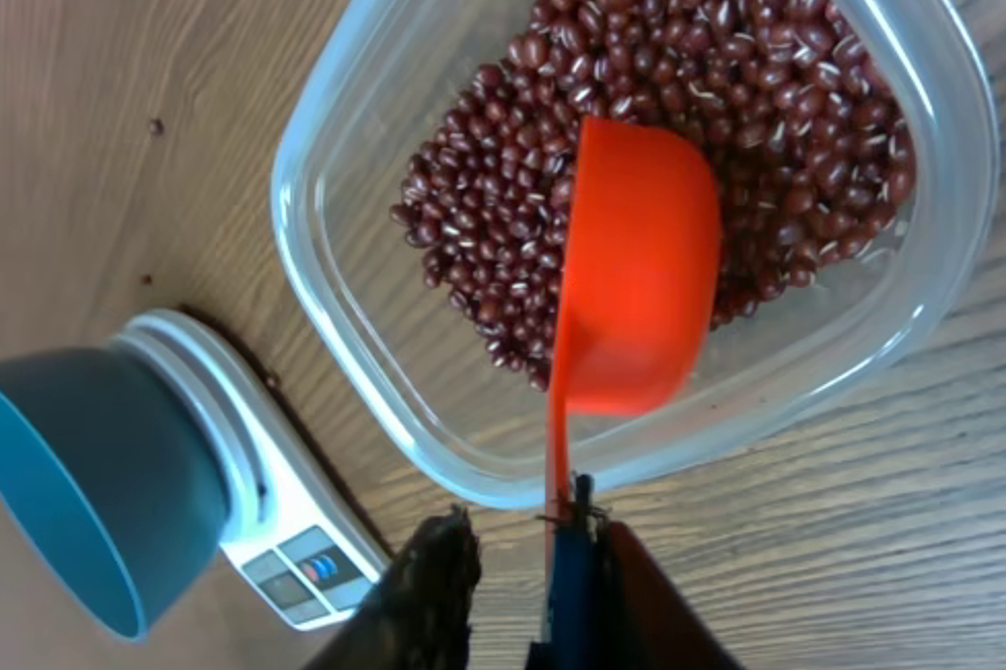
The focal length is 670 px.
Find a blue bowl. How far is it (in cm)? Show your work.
Position in the image: (81, 428)
Edge pixels: (26, 358), (186, 587)
Apparent size = sqrt((186 - 26)^2 + (587 - 358)^2) = 279 px
Real size ≈ 13.7 cm
Distance = focal length * real size / apparent size = 670 * 13.7 / 279 = 32.9 cm
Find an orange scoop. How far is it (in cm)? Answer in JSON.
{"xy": [642, 227], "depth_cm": 12.2}
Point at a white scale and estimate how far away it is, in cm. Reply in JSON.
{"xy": [301, 547], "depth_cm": 38.3}
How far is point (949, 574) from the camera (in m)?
0.192
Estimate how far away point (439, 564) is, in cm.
7.5
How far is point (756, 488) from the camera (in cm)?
21.9
